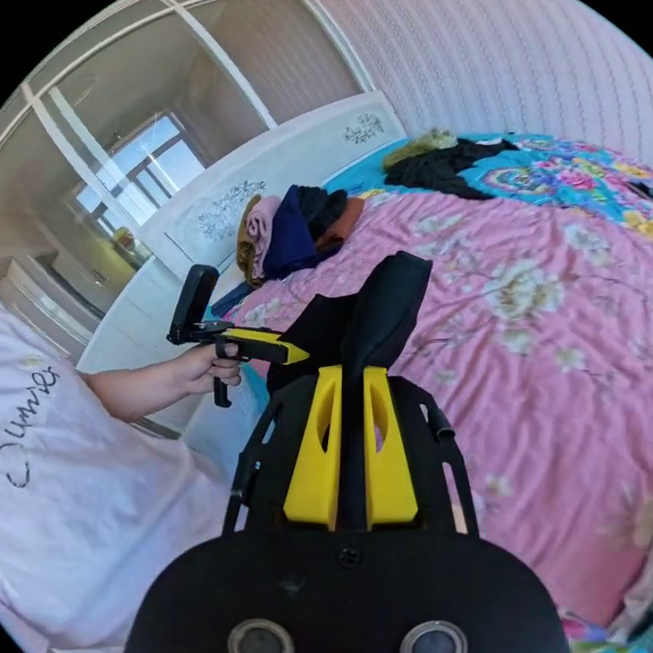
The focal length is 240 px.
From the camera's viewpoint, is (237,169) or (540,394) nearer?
(540,394)

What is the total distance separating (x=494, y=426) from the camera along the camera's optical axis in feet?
0.807

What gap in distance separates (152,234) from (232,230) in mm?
399

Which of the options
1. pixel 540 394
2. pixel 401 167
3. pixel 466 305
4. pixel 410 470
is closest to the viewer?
pixel 410 470

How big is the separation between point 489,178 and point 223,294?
1.056 m

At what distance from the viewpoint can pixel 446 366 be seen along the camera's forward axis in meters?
0.341

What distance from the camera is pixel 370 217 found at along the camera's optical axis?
76.0 cm

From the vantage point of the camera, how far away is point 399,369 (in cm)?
38.1

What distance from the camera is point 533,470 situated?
7.28 inches

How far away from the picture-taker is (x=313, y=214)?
712 mm

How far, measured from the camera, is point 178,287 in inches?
45.49

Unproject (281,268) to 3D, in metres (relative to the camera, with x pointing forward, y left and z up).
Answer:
(0.733, 0.139, 0.179)

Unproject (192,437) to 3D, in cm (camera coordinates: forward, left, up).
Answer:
(45.8, 30.6, -23.4)

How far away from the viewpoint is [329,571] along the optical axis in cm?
3.3

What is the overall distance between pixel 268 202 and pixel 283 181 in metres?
0.581

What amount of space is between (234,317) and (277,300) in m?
0.217

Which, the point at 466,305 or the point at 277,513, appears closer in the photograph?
the point at 277,513

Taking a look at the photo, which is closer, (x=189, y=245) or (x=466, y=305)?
(x=466, y=305)

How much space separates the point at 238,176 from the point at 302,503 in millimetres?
1383

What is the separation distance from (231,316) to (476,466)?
0.840m

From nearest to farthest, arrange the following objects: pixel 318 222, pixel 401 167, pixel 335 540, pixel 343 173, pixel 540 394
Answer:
1. pixel 335 540
2. pixel 540 394
3. pixel 318 222
4. pixel 401 167
5. pixel 343 173

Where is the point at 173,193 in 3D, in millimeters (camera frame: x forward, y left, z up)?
(1012, 771, 691)

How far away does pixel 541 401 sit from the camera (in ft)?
0.740
